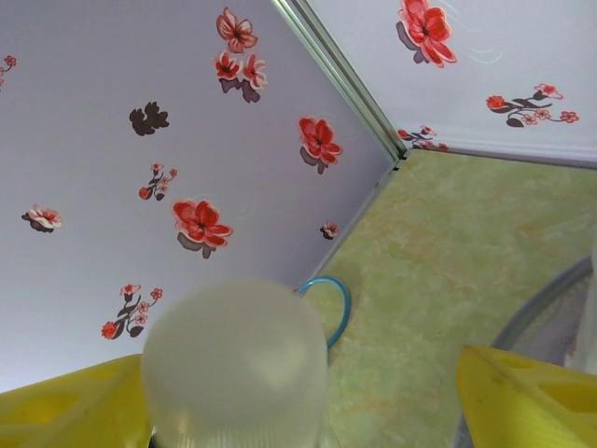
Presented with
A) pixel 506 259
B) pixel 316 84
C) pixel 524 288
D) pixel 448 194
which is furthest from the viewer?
pixel 316 84

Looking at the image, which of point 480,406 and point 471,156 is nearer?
point 480,406

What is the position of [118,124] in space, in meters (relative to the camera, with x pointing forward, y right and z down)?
(0.536, -0.271, -0.149)

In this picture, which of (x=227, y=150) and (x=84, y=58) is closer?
(x=84, y=58)

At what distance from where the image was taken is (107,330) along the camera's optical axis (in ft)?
1.98

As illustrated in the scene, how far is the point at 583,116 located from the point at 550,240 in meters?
0.16

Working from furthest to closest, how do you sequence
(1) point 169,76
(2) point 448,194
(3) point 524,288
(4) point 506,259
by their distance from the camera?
(2) point 448,194
(1) point 169,76
(4) point 506,259
(3) point 524,288

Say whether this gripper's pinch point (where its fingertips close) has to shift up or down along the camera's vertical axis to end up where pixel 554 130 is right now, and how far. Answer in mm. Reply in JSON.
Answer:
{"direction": "up", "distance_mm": 164}

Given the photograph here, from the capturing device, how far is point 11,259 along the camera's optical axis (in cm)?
51.1

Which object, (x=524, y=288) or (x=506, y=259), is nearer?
(x=524, y=288)

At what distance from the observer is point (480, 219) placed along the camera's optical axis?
54.4 cm

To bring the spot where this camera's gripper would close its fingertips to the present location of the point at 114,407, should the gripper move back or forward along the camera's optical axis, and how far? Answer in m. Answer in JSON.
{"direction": "back", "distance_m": 0.020}

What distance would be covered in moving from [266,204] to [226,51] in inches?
10.64

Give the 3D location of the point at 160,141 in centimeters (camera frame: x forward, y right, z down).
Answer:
(57.1, -22.1, -13.1)

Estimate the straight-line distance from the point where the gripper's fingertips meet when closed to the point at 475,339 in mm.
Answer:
431

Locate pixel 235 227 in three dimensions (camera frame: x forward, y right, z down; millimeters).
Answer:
(671, -121, 5)

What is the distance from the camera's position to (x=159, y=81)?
1.798 ft

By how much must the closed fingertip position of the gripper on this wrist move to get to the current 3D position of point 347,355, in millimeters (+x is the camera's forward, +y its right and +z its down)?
(465, 69, 164)

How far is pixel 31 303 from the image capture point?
0.54 metres

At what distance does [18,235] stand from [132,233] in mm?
149

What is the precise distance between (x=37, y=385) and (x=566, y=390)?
0.10 m

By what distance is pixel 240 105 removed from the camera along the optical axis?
2.028 feet

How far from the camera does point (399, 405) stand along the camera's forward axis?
0.46 metres

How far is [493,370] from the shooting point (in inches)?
2.99

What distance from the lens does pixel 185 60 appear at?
1.830 feet

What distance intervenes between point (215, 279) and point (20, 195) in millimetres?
324

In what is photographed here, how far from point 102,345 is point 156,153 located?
1.098 ft
